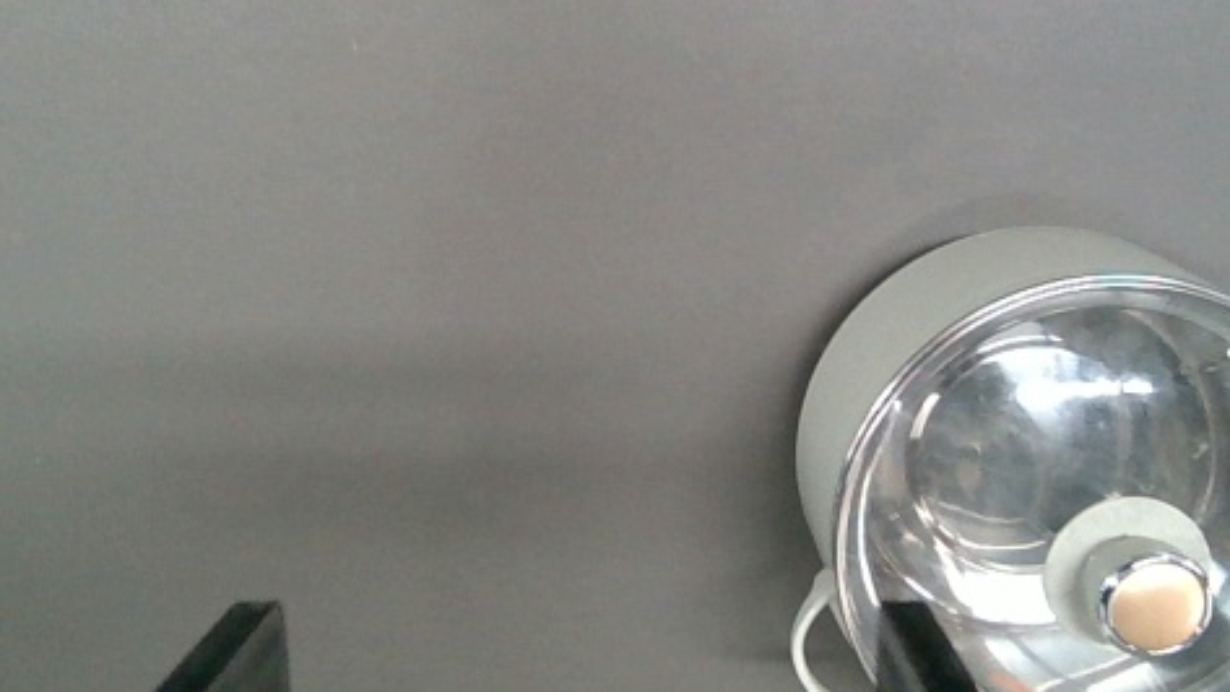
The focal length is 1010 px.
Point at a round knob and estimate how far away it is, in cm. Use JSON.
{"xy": [1155, 607], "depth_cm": 39.2}
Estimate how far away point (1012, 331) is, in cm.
50.5
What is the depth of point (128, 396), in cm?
58.9
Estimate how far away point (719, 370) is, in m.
0.576
